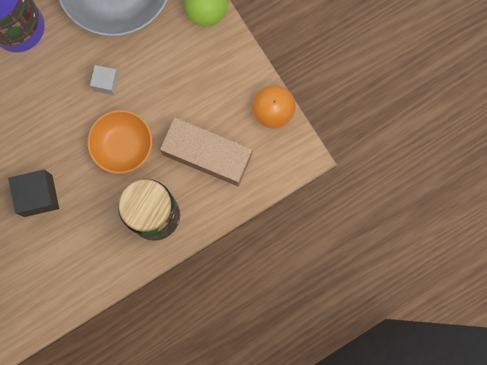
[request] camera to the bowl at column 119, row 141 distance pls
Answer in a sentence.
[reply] The camera sees the bowl at column 119, row 141 at a depth of 1.37 metres.
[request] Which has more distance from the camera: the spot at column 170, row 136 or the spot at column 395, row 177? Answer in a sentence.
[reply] Of the spot at column 395, row 177 and the spot at column 170, row 136, the more distant from the viewpoint is the spot at column 395, row 177.
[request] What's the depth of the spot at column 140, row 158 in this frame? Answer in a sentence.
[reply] The image puts the spot at column 140, row 158 at a depth of 1.36 metres.
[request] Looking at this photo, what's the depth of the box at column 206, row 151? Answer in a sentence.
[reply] The z-distance from the camera to the box at column 206, row 151 is 1.32 metres.
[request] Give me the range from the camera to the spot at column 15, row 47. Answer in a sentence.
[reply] The camera is separated from the spot at column 15, row 47 by 1.37 metres.
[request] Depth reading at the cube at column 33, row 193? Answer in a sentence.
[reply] Looking through the camera, the cube at column 33, row 193 is about 1.31 metres away.
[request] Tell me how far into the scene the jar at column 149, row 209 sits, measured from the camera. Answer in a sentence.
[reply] The jar at column 149, row 209 appears at a camera distance of 1.22 metres.
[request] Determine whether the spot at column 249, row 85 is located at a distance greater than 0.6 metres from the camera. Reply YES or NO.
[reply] YES
